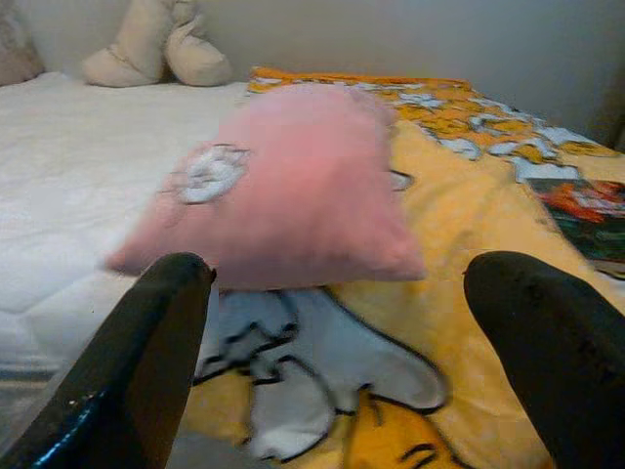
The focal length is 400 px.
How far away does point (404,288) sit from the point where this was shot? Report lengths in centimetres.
37.4 cm.
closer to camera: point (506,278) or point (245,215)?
Point (506,278).
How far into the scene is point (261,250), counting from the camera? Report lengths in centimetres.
29.8 cm.
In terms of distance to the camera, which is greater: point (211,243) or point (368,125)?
Point (368,125).
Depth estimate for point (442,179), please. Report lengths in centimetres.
45.9 cm.
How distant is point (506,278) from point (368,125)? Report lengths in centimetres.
33.2 cm.
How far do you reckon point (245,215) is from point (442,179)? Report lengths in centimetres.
25.8 cm.
